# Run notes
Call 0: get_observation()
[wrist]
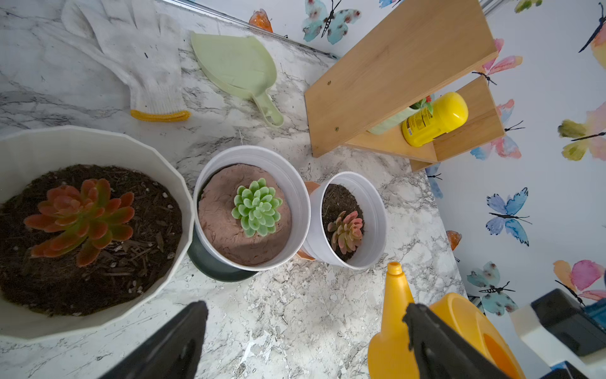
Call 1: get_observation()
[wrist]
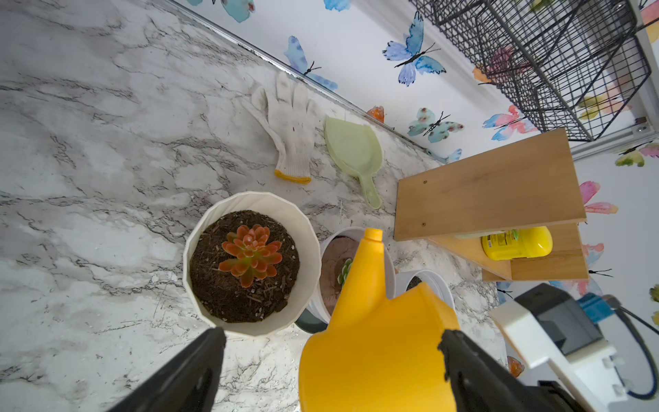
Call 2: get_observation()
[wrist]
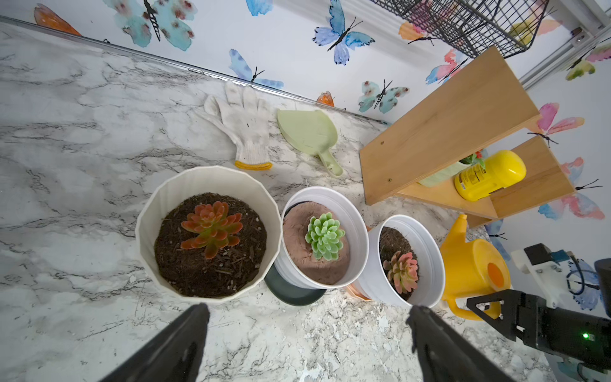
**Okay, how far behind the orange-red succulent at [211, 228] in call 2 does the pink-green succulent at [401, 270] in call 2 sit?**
8.8cm.

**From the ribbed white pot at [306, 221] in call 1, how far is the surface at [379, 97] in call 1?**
42.4cm.

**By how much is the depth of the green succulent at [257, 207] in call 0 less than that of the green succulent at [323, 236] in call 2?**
5.3cm.

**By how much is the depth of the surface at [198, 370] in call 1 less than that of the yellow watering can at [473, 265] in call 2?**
28.5cm.

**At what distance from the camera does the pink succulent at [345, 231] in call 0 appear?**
31.0cm.

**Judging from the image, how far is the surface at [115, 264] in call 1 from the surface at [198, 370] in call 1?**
27.7cm.

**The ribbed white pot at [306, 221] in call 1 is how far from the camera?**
27.6cm.

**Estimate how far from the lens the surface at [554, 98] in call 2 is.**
59.8cm.

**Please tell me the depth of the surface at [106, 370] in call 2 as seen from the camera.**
23.4cm.

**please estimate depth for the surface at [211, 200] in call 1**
34.2cm.

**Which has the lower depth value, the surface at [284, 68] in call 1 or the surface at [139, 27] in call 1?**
The surface at [139, 27] in call 1.

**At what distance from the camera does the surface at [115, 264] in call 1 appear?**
26.9cm.

